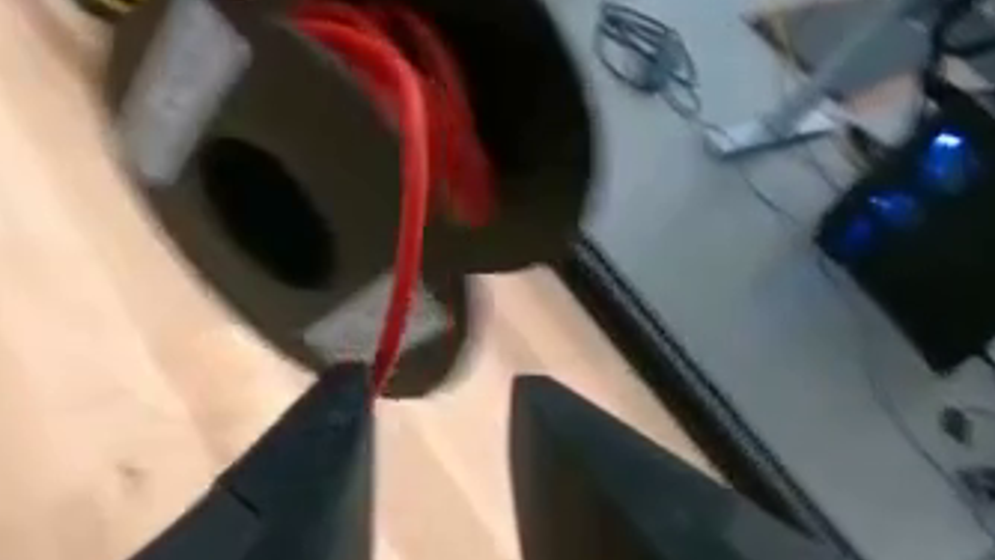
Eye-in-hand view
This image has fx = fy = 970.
Input: Verify: TCP axis passes within 0.049 meters of the spool near (254, 132). Yes or no?
Output: yes
Input: How far in front of the end effector tip, along its axis, is the spool near (254, 132), in meters?
Output: approximately 0.042 meters
